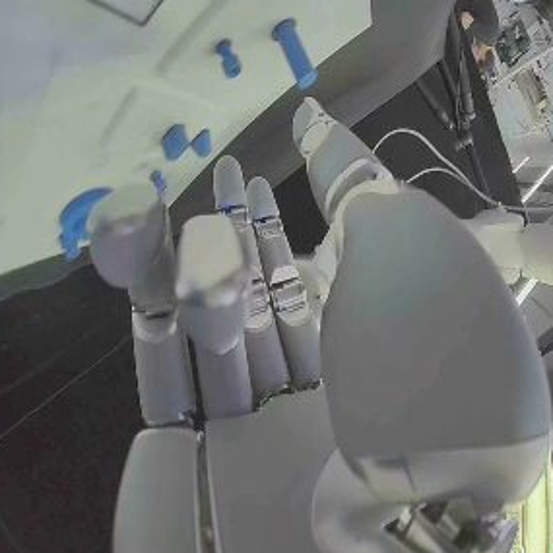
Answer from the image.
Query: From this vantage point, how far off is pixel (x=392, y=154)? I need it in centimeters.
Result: roughly 59.3 centimeters
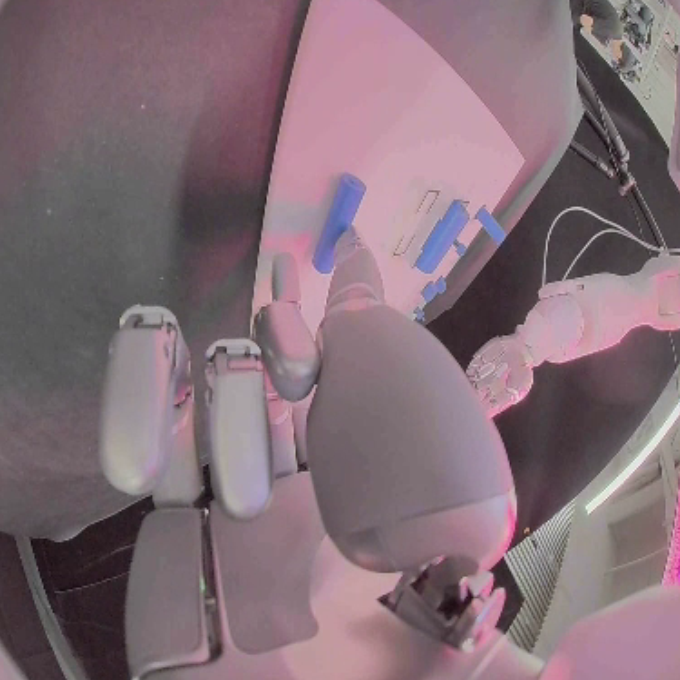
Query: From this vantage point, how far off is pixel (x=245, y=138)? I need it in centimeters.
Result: roughly 7.9 centimeters
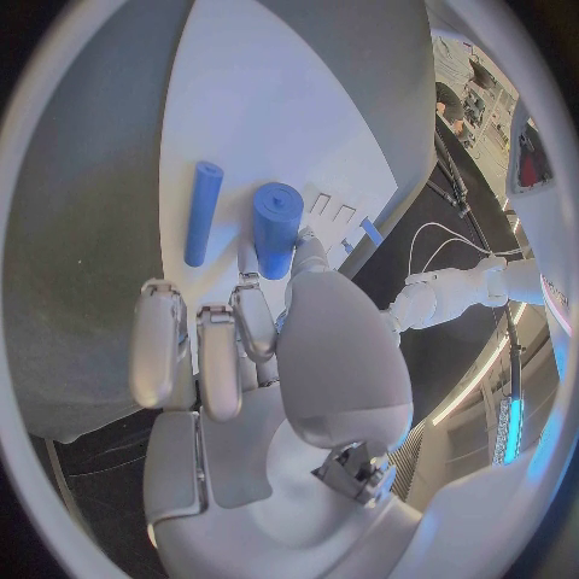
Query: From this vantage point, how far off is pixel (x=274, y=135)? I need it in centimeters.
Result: roughly 8.0 centimeters
